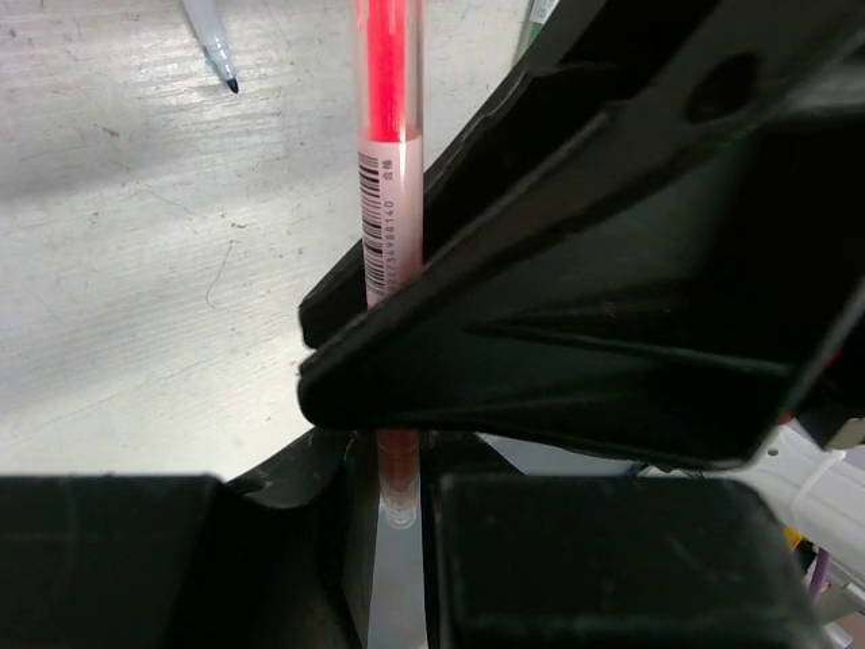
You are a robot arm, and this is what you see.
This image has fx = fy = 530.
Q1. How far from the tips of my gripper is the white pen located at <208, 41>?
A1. I estimate 13.2 cm.

